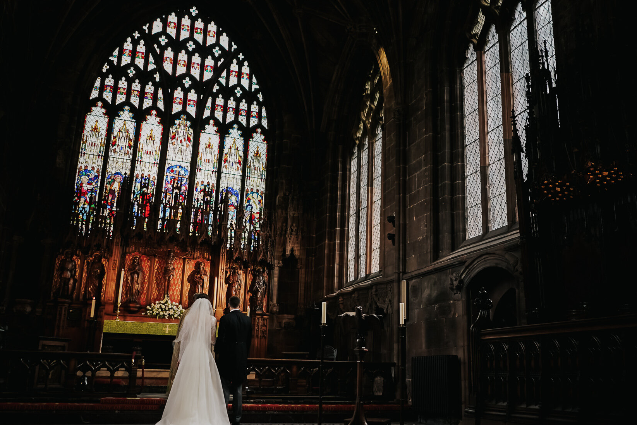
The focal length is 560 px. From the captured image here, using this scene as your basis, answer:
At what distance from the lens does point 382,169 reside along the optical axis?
586 inches

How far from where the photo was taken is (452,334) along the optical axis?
1056 cm

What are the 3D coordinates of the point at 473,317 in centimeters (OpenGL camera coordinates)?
(271, -183, -966)

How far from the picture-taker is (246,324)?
8.62 m

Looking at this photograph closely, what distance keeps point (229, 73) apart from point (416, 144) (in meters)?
9.29

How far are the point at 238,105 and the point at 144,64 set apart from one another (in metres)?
3.34

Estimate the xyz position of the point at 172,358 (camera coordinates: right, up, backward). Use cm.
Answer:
(-214, -214, -829)

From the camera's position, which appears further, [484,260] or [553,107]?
[484,260]

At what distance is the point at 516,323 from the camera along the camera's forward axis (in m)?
9.45

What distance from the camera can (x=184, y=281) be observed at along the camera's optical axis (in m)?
16.7

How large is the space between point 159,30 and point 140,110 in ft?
10.0

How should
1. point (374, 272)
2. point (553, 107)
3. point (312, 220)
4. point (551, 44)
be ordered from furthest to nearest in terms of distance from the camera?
point (312, 220), point (374, 272), point (551, 44), point (553, 107)

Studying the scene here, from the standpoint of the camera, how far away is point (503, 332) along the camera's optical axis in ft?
19.6

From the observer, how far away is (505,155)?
34.7 feet

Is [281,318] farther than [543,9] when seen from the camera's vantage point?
Yes

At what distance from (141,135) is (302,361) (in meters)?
10.5

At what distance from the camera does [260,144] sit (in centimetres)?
1960

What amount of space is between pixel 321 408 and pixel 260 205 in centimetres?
1194

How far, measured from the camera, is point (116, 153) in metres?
17.7

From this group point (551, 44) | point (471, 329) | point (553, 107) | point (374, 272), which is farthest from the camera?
point (374, 272)

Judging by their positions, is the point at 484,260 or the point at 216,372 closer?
the point at 216,372

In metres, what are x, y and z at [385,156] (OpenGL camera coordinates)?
(1.76, 1.48, -14.62)

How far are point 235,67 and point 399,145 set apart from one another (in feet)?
28.7
